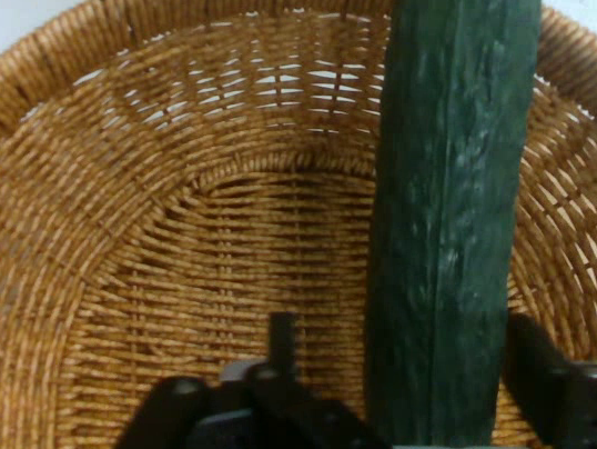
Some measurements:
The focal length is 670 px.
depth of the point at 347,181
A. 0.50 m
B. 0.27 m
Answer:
B.
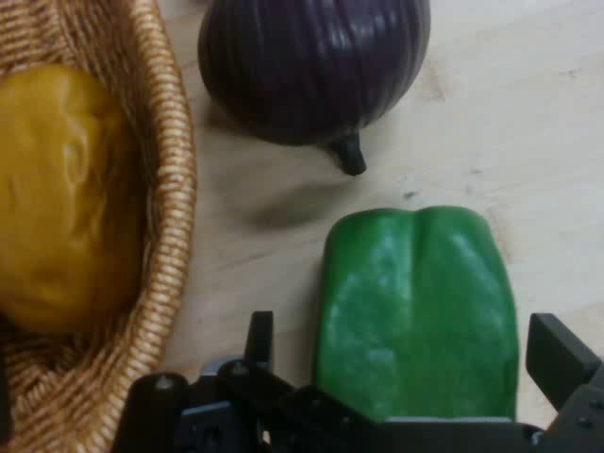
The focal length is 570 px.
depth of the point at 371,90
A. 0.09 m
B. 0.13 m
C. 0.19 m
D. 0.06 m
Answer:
C.
